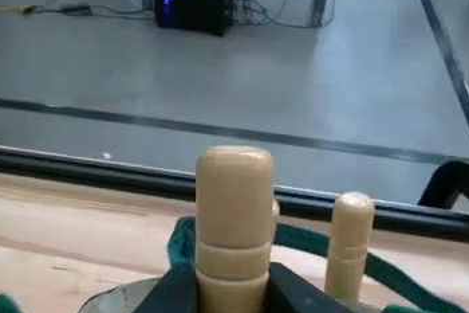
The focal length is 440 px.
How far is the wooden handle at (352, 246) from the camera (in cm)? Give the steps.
Actual span ≈ 1.6 cm
Edges: (331, 242), (367, 249)
Span in the image = sqrt((367 - 331)^2 + (249 - 242)^2) = 37 px
Depth = focal length * actual span / span in the image = 440 * 1.6 / 37 = 19.0 cm
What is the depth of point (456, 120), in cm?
208.2
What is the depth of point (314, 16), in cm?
277.9
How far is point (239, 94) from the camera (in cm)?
223.1
